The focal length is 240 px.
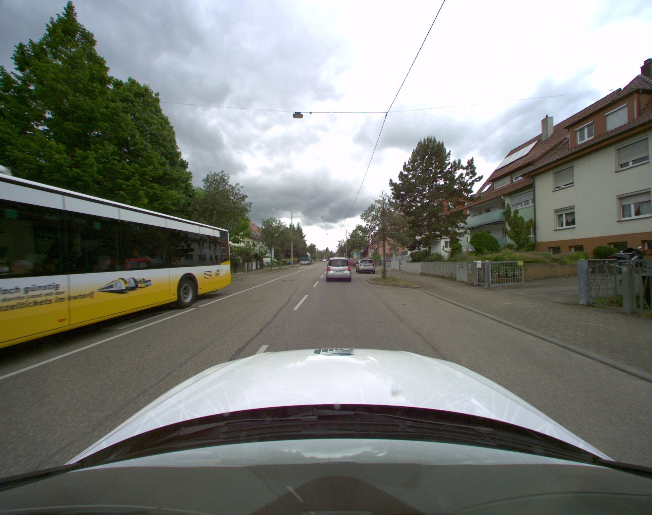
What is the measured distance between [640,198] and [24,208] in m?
24.2

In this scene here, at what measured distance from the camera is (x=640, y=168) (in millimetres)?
13345

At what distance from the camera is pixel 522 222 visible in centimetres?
1959

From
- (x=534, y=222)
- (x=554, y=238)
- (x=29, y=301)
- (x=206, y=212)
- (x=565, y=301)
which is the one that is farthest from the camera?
(x=534, y=222)

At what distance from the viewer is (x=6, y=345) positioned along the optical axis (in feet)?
11.6

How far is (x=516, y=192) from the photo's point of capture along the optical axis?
23149 millimetres

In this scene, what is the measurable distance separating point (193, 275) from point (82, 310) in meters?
3.61

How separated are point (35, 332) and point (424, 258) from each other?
20.8m

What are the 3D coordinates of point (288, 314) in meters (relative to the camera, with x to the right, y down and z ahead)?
(-1.19, 1.62, 6.87)

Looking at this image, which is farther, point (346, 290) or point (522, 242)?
point (522, 242)

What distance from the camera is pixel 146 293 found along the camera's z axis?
6149 millimetres

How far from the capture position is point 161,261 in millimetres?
6765

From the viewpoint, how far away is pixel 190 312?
7412 millimetres

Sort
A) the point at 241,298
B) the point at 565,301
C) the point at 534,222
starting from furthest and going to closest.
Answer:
the point at 534,222 → the point at 241,298 → the point at 565,301

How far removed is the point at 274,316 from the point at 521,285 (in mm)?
11329

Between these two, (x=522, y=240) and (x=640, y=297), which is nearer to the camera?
(x=640, y=297)

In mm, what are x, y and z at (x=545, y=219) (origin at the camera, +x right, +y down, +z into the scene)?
(16709, -2836, 18975)

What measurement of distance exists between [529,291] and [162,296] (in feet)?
41.9

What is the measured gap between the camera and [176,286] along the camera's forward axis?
24.0ft

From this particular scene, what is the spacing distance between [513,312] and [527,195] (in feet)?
70.0

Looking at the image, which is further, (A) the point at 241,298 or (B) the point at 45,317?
(A) the point at 241,298

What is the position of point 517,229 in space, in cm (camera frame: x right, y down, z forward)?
(1528, -216, 1997)

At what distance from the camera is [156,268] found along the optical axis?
675 centimetres
